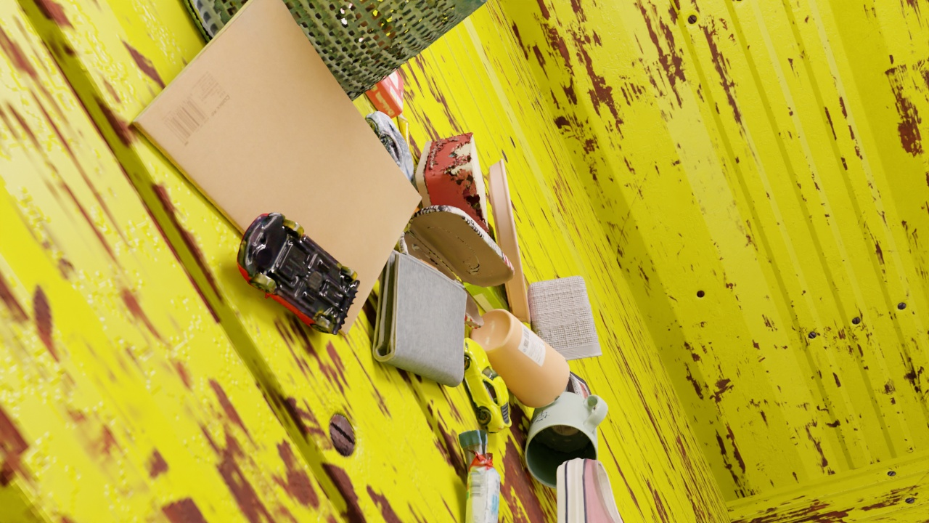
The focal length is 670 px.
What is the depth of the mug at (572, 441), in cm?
79.9
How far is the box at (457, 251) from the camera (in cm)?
70.2
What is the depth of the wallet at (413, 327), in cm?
60.5
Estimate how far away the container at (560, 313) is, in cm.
94.7
